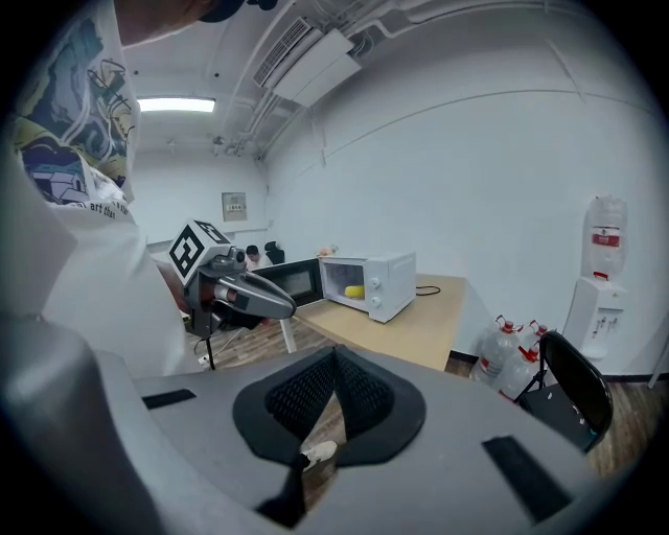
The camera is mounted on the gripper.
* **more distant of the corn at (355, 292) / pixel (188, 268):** The corn at (355, 292).
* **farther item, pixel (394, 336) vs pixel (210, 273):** Pixel (394, 336).
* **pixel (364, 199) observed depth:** 145.3 cm.
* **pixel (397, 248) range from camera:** 131.3 cm.
